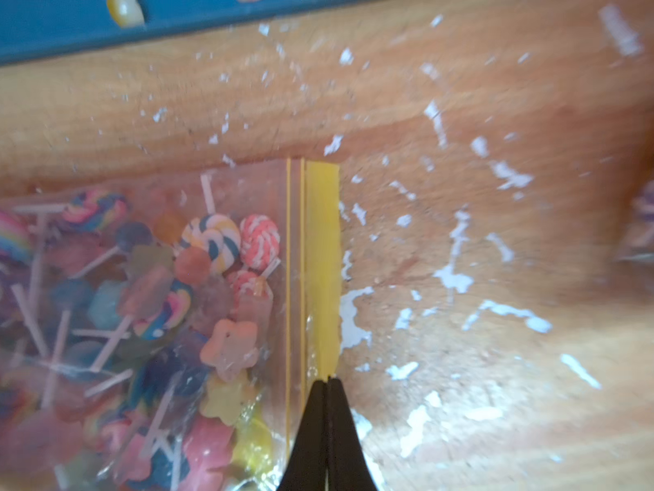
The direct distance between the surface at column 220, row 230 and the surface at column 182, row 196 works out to 3 centimeters.
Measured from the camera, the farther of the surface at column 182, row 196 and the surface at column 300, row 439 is the surface at column 182, row 196.
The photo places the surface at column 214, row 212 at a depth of 14 centimeters.
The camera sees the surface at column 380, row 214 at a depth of 14 centimeters.
